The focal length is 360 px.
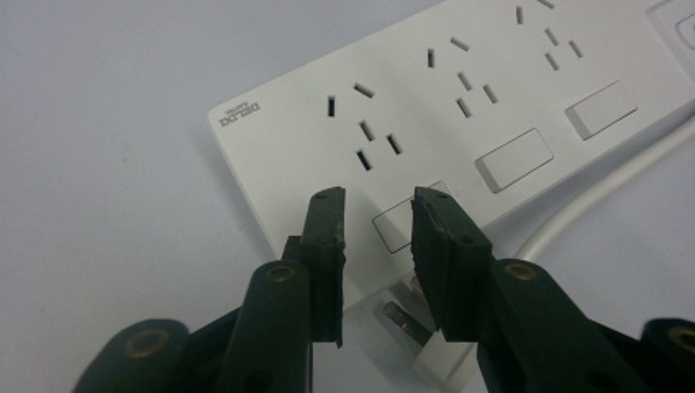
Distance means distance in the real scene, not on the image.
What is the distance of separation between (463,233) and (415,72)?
0.267ft

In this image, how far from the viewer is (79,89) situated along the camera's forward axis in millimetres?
147

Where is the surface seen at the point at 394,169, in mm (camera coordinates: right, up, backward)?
(17, 9, -127)

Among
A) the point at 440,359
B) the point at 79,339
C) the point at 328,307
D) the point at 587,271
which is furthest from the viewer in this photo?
the point at 587,271

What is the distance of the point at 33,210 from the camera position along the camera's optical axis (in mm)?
137

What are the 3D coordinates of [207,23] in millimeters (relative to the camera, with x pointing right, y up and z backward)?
(-62, 77, -157)

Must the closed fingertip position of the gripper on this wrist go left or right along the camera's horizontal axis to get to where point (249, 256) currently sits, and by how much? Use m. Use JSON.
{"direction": "left", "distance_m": 0.047}

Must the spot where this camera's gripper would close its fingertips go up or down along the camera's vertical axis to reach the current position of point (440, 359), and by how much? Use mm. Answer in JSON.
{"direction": "down", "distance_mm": 44}

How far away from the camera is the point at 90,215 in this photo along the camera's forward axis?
139 mm

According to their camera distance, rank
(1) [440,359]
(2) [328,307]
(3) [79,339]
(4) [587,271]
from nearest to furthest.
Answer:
(2) [328,307] < (1) [440,359] < (3) [79,339] < (4) [587,271]

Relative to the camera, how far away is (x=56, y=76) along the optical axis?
147mm

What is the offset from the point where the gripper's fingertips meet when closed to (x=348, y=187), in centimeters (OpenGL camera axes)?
(-0.8, 1.0, -1.2)

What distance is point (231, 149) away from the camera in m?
0.125

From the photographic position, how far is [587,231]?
0.154 m

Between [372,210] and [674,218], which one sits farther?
[674,218]

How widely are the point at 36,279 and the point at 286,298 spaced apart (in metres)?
0.127

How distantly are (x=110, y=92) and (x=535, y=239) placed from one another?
180mm

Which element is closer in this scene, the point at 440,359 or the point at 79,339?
the point at 440,359

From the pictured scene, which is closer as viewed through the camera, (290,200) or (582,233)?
(290,200)

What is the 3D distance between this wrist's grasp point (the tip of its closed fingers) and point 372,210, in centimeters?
1.2

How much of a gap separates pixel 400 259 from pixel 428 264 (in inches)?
1.44

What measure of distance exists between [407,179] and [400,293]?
48 mm

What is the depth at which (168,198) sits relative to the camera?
142mm

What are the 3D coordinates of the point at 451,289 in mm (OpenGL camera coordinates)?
(22, -19, -74)

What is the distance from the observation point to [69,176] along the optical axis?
141 mm

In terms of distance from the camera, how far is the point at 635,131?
0.453 feet

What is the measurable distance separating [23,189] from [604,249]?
24.0cm
